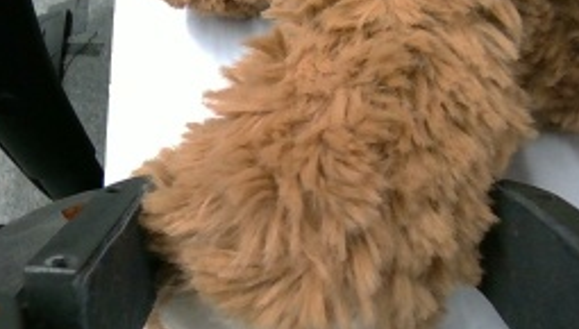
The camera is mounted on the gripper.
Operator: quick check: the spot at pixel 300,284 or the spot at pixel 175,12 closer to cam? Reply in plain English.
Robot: The spot at pixel 300,284.
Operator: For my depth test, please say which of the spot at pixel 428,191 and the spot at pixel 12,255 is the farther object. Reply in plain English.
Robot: I think the spot at pixel 12,255.
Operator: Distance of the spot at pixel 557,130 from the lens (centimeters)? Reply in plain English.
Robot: That's 14.1cm.
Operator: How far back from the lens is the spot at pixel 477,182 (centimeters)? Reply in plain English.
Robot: Around 7.5cm.
